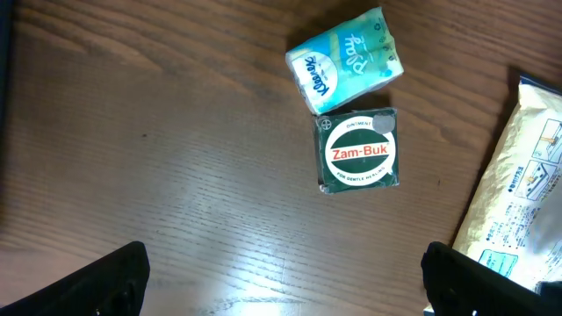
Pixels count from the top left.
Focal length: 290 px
1. Before I go further, how long is the teal tissue pack?
[1] 0.304 meters
[2] 0.038 meters
[3] 0.152 meters
[4] 0.076 meters
[4] 0.076 meters
2. The green Zam-Buk box — depth?
[1] 0.158 meters
[2] 0.223 meters
[3] 0.080 meters
[4] 0.112 meters
[2] 0.223 meters
3. Before I do anything, I need to know how wide the green Zam-Buk box is.
[1] 0.063 meters
[2] 0.093 meters
[1] 0.063 meters
4. How wide is the teal tissue pack, for grasping purposes?
[1] 0.026 meters
[2] 0.097 meters
[3] 0.189 meters
[4] 0.050 meters
[4] 0.050 meters
